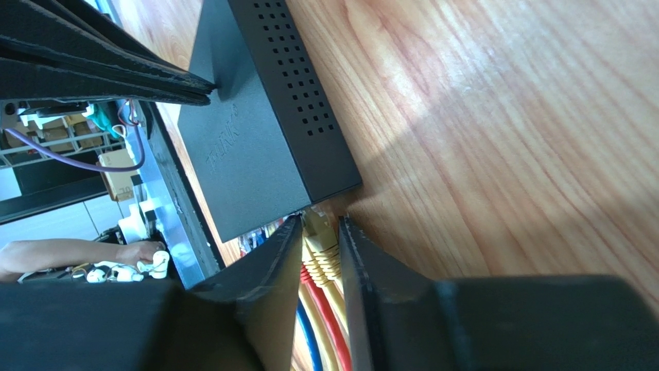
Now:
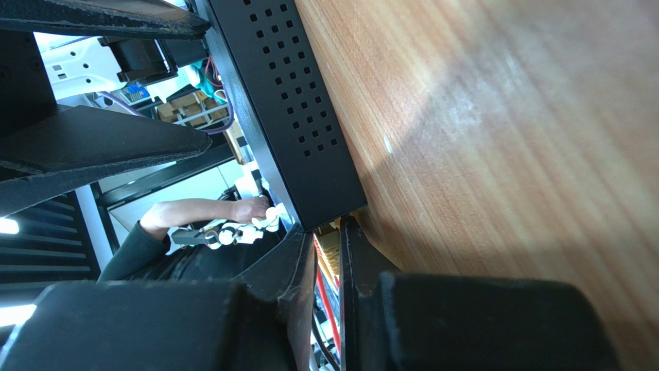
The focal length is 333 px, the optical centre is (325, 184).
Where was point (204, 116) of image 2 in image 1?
[72, 142]
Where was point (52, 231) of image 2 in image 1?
out of view
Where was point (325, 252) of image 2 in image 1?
hidden
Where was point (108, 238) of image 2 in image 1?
out of view
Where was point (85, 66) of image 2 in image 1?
out of view
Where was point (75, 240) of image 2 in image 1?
out of view
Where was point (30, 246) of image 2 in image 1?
out of view
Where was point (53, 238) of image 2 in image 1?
out of view
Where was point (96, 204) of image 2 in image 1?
out of view
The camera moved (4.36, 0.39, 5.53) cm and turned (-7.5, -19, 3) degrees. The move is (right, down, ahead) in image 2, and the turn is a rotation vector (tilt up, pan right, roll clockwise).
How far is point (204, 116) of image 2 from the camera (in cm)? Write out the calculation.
Match in image 1: (72, 142)
Lens distortion: small
Without the rotation = (72, 142) rotated by (7.5, 19, -3) degrees = (210, 116)
Parallax in x = 210 - 204 = 6 px, too small to triangulate
Estimated depth ≈ 554.1 cm
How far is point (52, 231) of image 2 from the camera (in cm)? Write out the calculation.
Match in image 1: out of view, so can't triangulate
Estimated depth ≈ 323.1 cm
